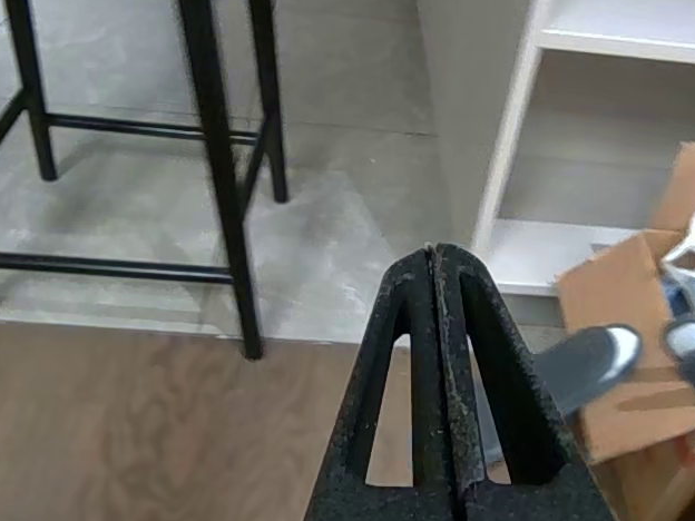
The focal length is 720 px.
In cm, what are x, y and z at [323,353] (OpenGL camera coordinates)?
(-3.2, -13.3, -101.2)

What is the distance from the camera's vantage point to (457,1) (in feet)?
3.988

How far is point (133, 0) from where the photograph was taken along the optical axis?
190.7 cm

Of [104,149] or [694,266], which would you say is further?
[104,149]

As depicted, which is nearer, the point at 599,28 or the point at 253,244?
the point at 599,28

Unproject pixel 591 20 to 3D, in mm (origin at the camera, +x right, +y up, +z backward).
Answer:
(268, 261, -780)

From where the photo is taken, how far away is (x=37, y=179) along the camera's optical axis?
1.274 meters

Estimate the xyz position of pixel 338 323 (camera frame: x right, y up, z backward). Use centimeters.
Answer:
(-1.2, -9.5, -106.3)

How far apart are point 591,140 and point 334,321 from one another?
556 millimetres

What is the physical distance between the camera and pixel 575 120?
120.9 cm

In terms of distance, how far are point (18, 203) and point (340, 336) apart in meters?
0.605

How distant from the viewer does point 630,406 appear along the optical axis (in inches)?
28.93

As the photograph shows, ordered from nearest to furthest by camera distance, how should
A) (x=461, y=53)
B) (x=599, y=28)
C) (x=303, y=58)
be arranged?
(x=599, y=28)
(x=461, y=53)
(x=303, y=58)

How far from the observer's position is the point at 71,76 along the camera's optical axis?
1.566 m

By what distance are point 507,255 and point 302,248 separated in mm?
353

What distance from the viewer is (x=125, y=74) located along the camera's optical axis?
62.84 inches

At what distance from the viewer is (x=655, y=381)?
73.0cm

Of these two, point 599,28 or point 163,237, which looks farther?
point 163,237

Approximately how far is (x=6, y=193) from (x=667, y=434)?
1.091 metres

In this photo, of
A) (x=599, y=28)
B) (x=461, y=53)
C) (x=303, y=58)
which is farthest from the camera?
(x=303, y=58)

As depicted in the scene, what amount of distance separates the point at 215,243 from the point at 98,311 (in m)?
0.223

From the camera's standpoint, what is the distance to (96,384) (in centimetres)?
94.5

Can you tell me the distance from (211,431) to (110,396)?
0.143m
